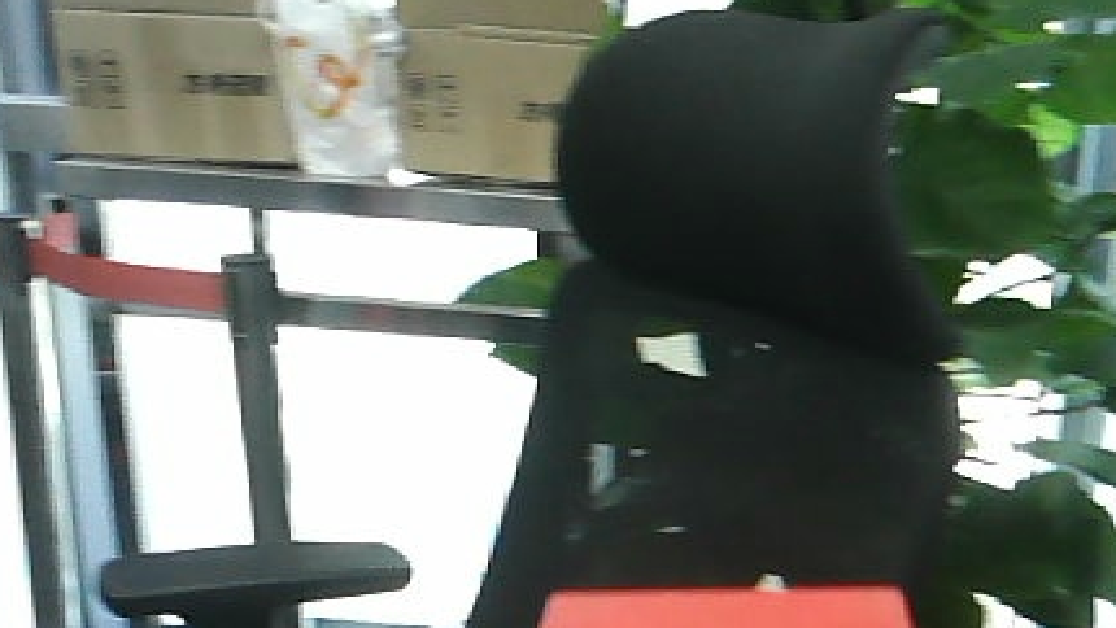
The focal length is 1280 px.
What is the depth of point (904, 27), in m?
0.759
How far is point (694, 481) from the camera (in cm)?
87.5
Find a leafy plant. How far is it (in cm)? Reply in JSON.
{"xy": [982, 180], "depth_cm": 113.9}
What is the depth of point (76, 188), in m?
1.411
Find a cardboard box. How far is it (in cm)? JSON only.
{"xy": [486, 89], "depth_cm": 138.5}
